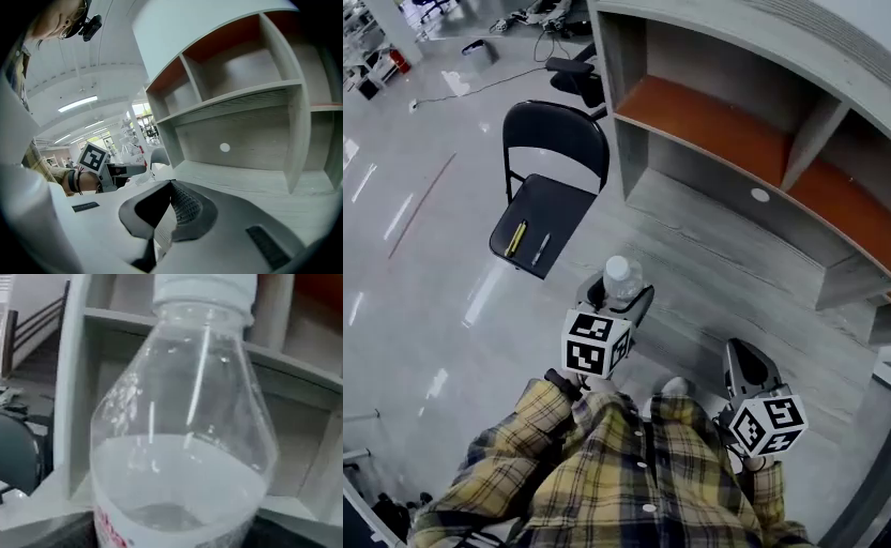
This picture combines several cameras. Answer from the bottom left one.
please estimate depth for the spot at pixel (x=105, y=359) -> Approx. 39.3 centimeters
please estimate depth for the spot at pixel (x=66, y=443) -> Approx. 29.7 centimeters
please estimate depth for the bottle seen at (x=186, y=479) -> Approx. 4.4 centimeters
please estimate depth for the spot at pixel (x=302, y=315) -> Approx. 39.9 centimeters
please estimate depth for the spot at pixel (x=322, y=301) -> Approx. 38.6 centimeters
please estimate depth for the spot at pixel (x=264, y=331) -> Approx. 32.7 centimeters
